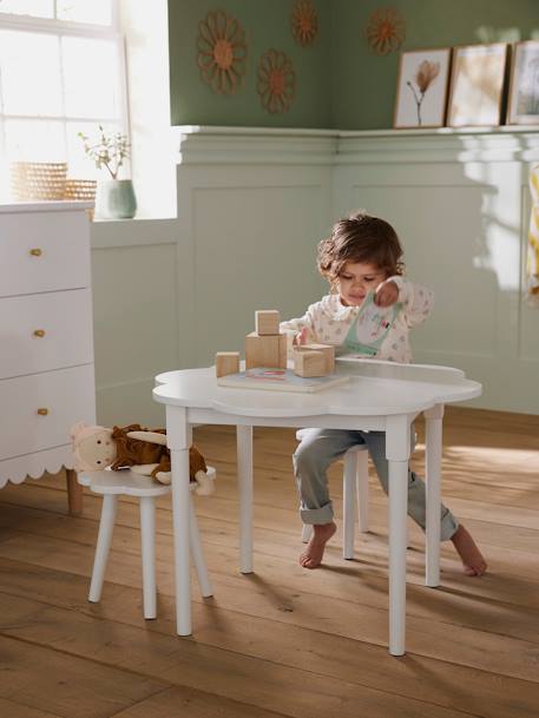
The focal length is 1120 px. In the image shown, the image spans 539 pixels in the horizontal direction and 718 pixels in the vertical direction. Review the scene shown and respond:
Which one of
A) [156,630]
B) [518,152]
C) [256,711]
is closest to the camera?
[256,711]

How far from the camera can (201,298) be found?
4.66 m

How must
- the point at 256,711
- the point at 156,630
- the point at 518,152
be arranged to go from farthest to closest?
the point at 518,152, the point at 156,630, the point at 256,711

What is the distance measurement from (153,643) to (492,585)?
863 mm

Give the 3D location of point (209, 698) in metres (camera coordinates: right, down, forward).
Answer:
(-0.11, 0.64, 2.11)

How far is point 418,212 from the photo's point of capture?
5.02 meters

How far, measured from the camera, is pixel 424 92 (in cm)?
491

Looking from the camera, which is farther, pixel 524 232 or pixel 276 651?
pixel 524 232

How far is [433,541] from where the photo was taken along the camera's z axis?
8.79ft

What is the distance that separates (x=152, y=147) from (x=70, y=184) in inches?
20.7

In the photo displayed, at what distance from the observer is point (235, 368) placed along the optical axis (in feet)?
8.23

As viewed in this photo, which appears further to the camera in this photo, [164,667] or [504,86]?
[504,86]

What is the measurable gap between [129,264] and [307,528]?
1.62m

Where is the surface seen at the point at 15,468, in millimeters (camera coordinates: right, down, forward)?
(-721, 312, 3186)

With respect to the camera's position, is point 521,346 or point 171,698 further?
point 521,346

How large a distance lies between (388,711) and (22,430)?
154 centimetres

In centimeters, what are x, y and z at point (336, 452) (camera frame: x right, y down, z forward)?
(16, 23, 271)

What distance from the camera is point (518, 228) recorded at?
474 cm

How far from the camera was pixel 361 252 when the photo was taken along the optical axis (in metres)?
2.75

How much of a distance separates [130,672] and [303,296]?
10.4ft

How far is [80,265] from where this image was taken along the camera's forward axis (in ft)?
10.9

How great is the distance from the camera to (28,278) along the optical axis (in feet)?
10.4

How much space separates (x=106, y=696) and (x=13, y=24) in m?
2.73
